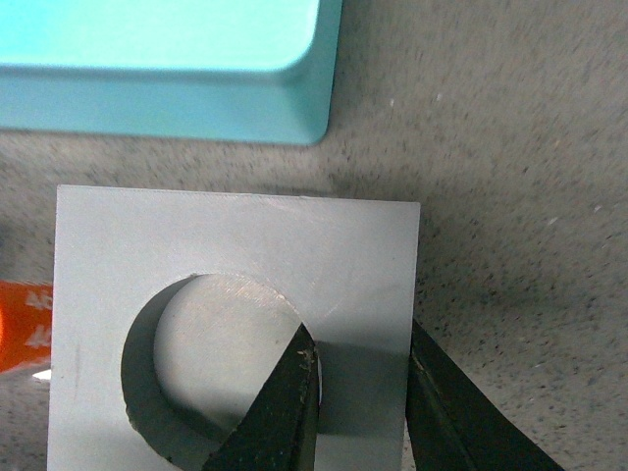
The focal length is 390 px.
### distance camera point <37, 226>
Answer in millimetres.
Its depth is about 265 mm.

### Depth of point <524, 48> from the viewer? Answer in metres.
Roughly 0.228 m from the viewpoint.

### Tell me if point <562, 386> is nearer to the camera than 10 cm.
no

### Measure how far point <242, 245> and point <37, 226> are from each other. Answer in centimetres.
They're about 24.5 cm apart.

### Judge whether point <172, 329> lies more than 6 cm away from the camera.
yes

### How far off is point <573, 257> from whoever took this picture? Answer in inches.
That's 8.2 in.

